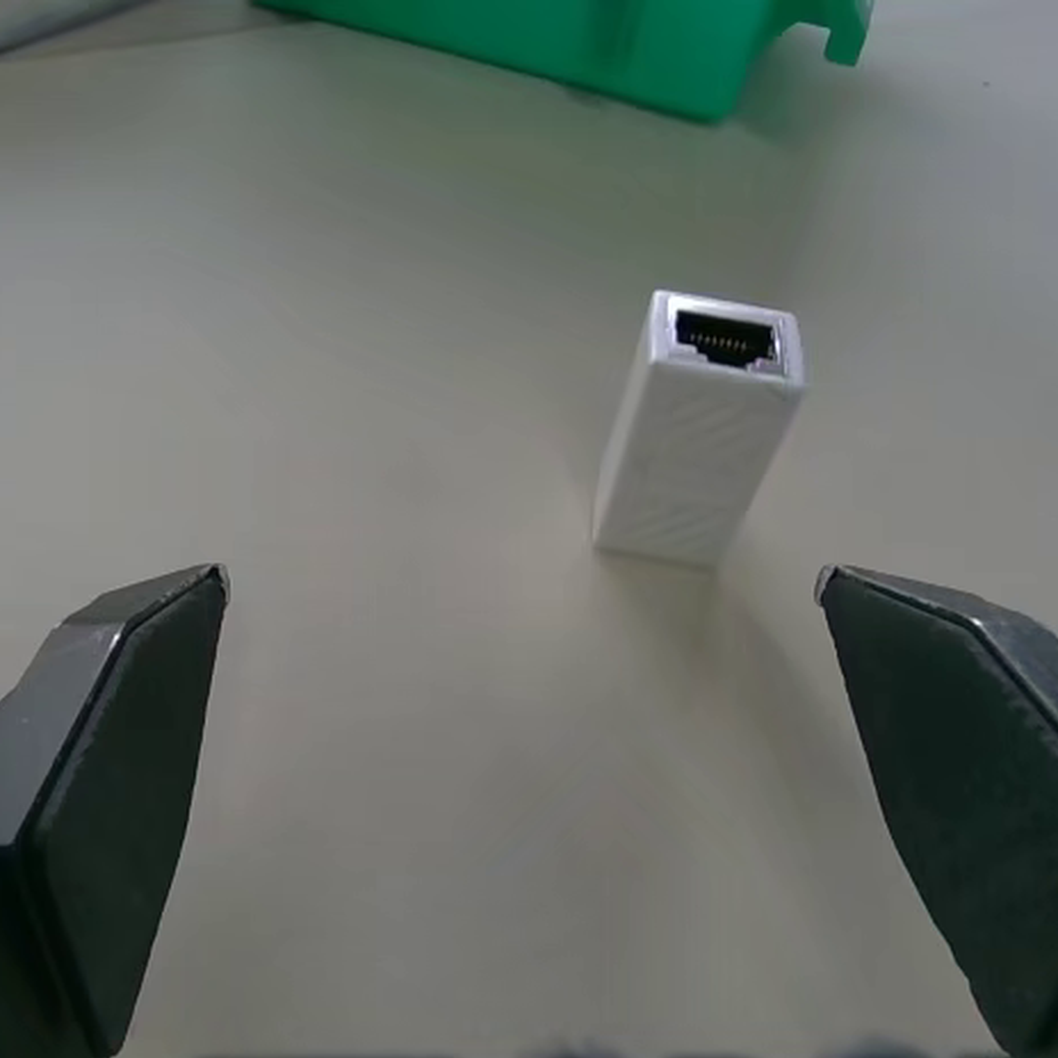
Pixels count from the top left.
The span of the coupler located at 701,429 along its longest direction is 4 cm.
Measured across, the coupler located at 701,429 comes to 2 cm.
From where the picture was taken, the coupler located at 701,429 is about 12 cm away.
